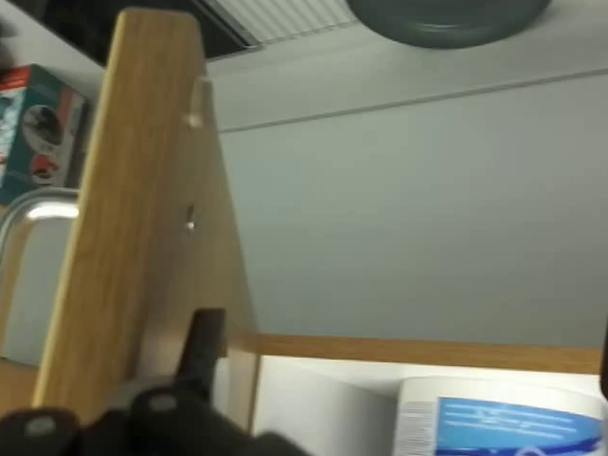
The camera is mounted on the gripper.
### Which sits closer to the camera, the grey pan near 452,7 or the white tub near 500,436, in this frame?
the white tub

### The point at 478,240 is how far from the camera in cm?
approx. 90.3 cm

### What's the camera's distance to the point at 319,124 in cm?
approx. 108.8 cm

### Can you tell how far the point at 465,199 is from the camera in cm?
approx. 93.1 cm

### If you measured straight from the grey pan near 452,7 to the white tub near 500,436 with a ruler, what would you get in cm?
approx. 62.9 cm

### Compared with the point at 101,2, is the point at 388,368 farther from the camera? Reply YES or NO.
NO

